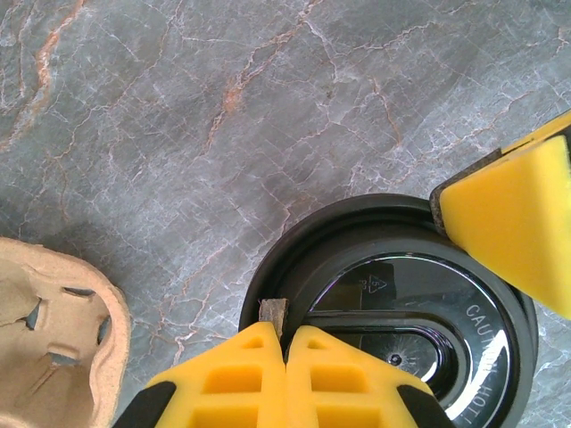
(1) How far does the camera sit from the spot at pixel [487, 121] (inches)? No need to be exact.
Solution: 8 in, roughly.
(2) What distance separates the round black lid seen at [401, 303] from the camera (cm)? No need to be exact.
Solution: About 10 cm from the camera.
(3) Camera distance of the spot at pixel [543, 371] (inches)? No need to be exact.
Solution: It's 9 in away.
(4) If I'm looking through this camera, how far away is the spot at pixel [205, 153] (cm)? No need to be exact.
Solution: 21 cm or so.
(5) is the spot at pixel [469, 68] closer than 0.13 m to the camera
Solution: no
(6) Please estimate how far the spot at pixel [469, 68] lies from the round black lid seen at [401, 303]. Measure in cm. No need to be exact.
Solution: Somewhere around 17 cm.
